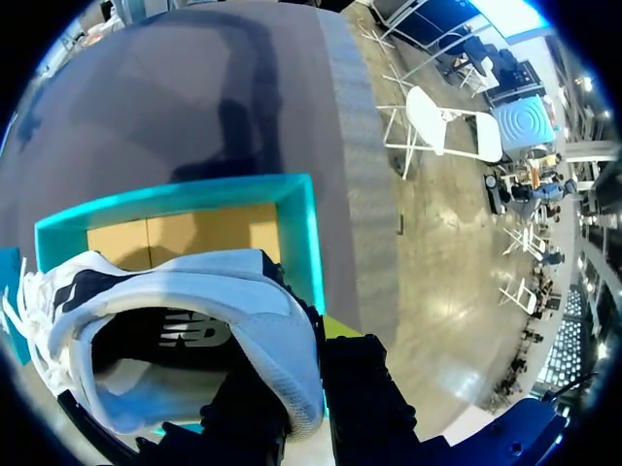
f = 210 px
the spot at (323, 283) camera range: 340 millimeters
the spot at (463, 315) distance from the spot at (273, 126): 2623 millimeters
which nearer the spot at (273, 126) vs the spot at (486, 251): the spot at (273, 126)
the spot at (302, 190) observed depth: 185 millimeters
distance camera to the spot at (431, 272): 1510 millimeters
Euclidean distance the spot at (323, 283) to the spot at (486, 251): 2796 millimeters
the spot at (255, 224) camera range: 294 millimeters
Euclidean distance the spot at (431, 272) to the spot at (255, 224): 1683 millimeters
